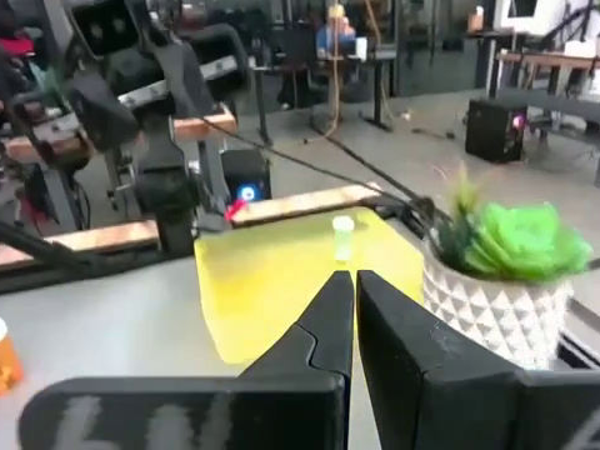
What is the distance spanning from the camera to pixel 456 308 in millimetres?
337

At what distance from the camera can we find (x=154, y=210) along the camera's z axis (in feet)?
1.936

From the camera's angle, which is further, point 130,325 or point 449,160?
point 449,160

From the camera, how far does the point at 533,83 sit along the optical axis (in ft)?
11.182

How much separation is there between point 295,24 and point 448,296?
159.95 inches

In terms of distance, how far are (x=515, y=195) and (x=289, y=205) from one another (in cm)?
241.9

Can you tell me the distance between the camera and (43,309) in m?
0.546

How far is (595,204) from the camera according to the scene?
8.135 ft

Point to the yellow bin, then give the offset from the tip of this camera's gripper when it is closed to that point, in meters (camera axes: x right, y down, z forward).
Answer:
[288, 268], offset (-0.033, 0.044, 0.481)

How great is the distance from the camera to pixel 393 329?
0.073 metres

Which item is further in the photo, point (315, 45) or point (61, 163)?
point (315, 45)

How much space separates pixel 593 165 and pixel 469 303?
3545 mm

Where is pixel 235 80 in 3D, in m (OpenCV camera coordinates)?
(-0.057, -0.130, 0.368)

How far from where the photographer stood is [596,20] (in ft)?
9.004

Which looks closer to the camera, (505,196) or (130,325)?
(130,325)

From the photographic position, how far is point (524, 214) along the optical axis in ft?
1.118

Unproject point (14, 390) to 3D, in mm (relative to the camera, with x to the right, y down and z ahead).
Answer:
(-287, 167, 423)

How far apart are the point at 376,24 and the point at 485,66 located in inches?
60.35
